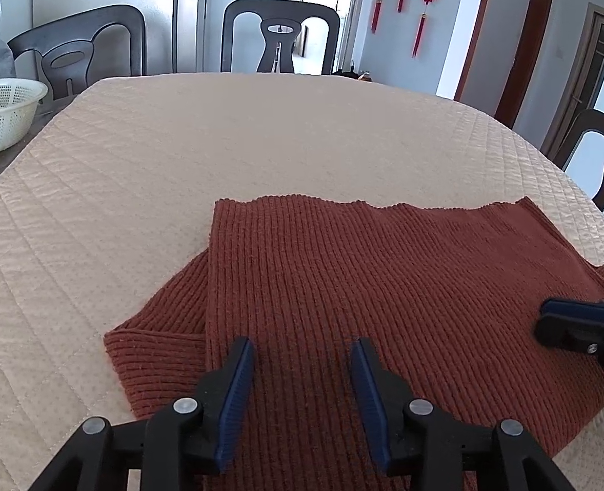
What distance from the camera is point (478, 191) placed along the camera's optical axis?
1.036 feet

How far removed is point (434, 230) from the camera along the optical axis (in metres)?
0.218

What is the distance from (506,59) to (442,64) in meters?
0.966

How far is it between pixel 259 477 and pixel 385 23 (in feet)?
12.162

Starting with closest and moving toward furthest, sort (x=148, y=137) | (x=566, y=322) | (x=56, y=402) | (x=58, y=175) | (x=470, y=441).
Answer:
(x=470, y=441) → (x=56, y=402) → (x=566, y=322) → (x=58, y=175) → (x=148, y=137)

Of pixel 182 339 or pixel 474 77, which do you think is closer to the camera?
pixel 182 339

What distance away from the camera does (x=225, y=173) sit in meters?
0.262

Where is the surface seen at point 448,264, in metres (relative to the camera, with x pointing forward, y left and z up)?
(0.190, -0.095, -0.012)

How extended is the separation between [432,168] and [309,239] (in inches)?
8.82

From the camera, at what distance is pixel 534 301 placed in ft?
0.551

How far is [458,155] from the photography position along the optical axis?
38.1 cm

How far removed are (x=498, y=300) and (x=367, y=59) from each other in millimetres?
3798

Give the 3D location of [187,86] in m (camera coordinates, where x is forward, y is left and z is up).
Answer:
(0.456, 0.189, 0.266)

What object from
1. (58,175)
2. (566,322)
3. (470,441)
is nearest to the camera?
(470,441)

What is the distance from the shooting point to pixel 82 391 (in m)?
0.112

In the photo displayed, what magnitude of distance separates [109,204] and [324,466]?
8.98 inches

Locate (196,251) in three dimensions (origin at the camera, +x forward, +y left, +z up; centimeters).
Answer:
(19.1, 6.6, -0.3)

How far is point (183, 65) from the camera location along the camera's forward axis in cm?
92.7

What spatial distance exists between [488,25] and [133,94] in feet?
9.815

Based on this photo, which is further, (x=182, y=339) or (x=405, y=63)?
(x=405, y=63)

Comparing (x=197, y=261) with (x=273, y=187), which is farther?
(x=273, y=187)

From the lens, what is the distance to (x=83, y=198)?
21.5cm

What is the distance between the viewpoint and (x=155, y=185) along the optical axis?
0.238 meters
